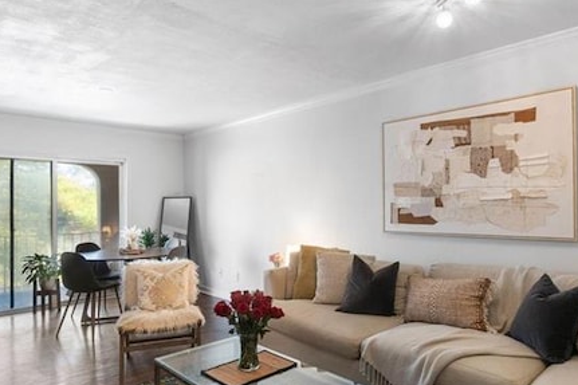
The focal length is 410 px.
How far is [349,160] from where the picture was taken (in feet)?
13.2

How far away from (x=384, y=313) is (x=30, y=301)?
4.72 metres

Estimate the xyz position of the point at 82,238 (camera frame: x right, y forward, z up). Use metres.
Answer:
(-2.82, 5.80, -0.65)

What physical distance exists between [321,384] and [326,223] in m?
2.27

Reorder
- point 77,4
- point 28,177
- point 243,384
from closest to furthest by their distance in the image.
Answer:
point 243,384, point 77,4, point 28,177

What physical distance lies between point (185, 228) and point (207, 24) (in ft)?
13.3

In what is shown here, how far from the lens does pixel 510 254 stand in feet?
9.35

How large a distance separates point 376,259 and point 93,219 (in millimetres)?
4195

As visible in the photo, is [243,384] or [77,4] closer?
[243,384]

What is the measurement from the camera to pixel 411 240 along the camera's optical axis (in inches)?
136

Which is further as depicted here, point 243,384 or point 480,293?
point 480,293

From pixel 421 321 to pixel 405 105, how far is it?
1859 millimetres

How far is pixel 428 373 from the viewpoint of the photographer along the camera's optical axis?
208 centimetres

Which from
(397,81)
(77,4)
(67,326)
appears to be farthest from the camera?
(67,326)

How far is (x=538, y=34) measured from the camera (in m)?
2.71

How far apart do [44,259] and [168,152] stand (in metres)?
2.26

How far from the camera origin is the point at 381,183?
3.71 metres

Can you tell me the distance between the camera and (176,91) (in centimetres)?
418

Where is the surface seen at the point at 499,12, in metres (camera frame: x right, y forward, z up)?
(1.24, 2.43, 1.05)

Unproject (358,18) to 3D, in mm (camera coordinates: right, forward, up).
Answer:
(425, 2532, 1035)

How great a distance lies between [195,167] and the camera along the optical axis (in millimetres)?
6395

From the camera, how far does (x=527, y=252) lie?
2.77 metres

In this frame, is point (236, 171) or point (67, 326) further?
point (236, 171)
